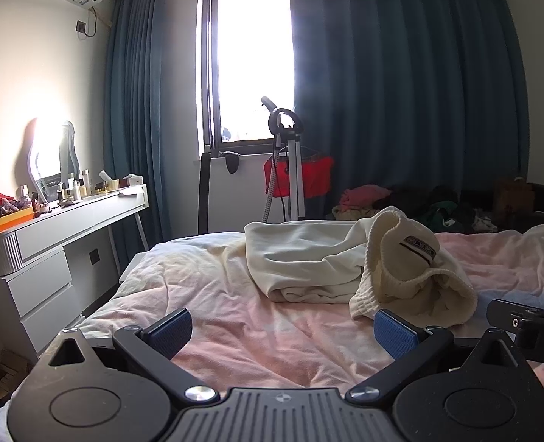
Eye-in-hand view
Is point [153, 178] nearer the camera than point [483, 179], or is it the reverse? Answer in a sentence.
Of point [153, 178] and point [483, 179], the shallower in depth is point [483, 179].
Is point [165, 85] at less than 1 m from the camera? (yes/no)
No.
Measure point [483, 179] to point [153, 178], straight line. Report lengths in m. Answer in a sentence.
The estimated distance from point [153, 178] to point [483, 179] is 2.40 m.
Guess how far point [154, 87] is from the lens. Report lengths in m. Answer in a sentence.
Judging by eye, point [154, 87] is 1.90 m from the camera.
